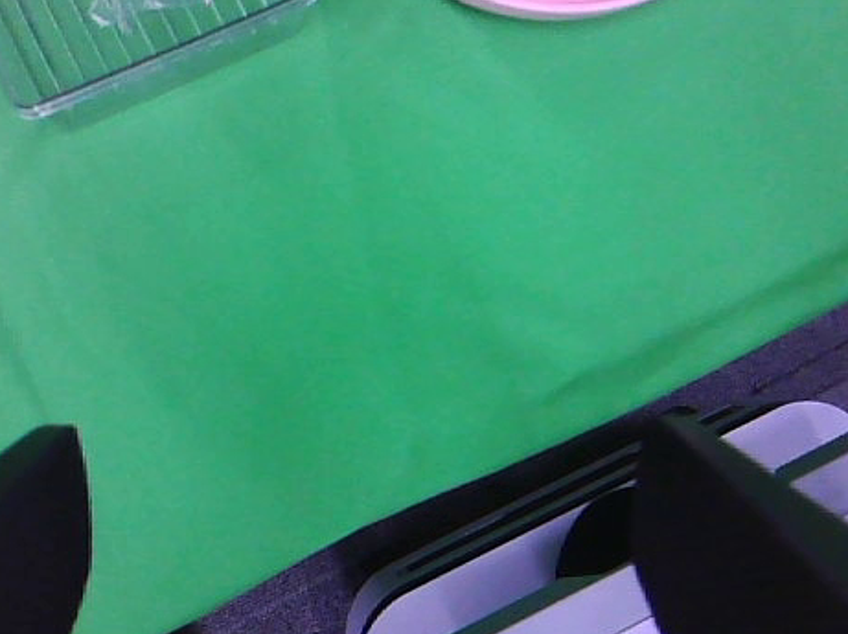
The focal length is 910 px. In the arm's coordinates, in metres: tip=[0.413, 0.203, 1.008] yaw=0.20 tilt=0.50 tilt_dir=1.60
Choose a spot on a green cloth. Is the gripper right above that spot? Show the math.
Green cloth: at (405, 249)
Spot straight below the gripper: (286, 398)
Error right in the image ≈ 0.051 m
Error up in the image ≈ 0.067 m
Image right, in the arm's axes = (cos(yaw), sin(yaw)) = (cos(0.20), sin(0.20)) = (0.980, 0.199)
Image up, in the arm's axes = (-sin(yaw), cos(yaw)) = (-0.199, 0.980)
Move = error right × image right + error up × image up = 0.051 × (0.980, 0.199) + 0.067 × (-0.199, 0.980) = (0.037, 0.076) m
Goal = tip + move = (0.413, 0.203) + (0.037, 0.076) = (0.450, 0.279) m
Length of the move = √(0.037² + 0.076²) = 0.085 m
Lined up (within 0.02 m)? 0.085 ≥ 0.02, so no
